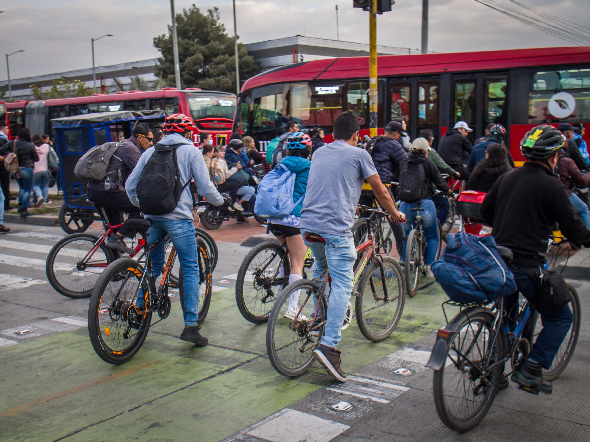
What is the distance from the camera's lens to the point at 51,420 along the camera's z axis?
3417 millimetres

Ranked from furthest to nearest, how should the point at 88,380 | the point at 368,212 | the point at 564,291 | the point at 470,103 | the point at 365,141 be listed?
the point at 470,103 → the point at 365,141 → the point at 368,212 → the point at 88,380 → the point at 564,291

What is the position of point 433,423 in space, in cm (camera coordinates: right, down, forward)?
(83, 122, 321)

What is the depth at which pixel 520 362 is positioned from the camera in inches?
132

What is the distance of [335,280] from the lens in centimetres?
389

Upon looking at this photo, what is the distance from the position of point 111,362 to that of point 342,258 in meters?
1.98

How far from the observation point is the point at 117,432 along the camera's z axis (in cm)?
322

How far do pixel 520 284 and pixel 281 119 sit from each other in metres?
12.9

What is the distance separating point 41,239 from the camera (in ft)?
34.3

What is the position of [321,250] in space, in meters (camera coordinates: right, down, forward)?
(0.21, 0.23, 4.18)

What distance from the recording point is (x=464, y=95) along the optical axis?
505 inches

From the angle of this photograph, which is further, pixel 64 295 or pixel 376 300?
pixel 64 295

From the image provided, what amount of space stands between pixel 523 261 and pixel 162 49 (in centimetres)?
4481

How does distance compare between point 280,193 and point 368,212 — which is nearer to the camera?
point 280,193

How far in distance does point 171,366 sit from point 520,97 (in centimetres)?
1104

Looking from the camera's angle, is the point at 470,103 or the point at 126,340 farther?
the point at 470,103

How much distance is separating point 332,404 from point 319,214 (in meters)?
1.31

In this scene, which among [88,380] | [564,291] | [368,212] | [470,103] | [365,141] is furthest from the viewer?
[470,103]

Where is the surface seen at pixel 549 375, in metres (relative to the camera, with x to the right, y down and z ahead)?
(1.77, 1.08, 3.70)

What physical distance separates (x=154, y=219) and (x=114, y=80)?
56246 mm

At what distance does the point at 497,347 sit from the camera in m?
3.20

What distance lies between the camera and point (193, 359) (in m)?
4.39

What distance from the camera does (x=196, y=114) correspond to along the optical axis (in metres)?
20.7
